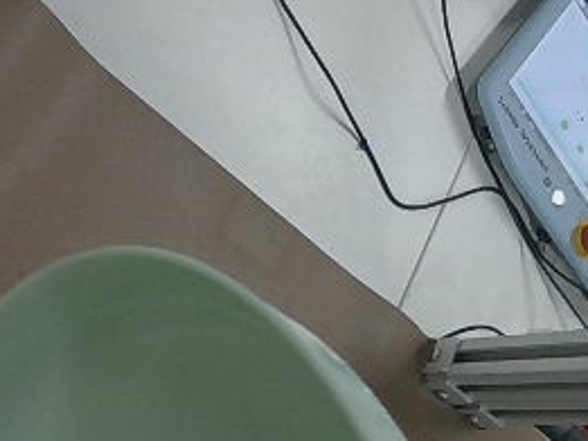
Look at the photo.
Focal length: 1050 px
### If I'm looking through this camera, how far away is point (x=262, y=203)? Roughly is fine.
61 centimeters

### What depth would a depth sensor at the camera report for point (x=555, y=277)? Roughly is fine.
92 centimeters

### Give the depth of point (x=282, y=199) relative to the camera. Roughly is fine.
75 centimeters

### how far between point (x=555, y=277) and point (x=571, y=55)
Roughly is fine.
20 centimeters

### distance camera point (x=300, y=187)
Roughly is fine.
76 centimeters

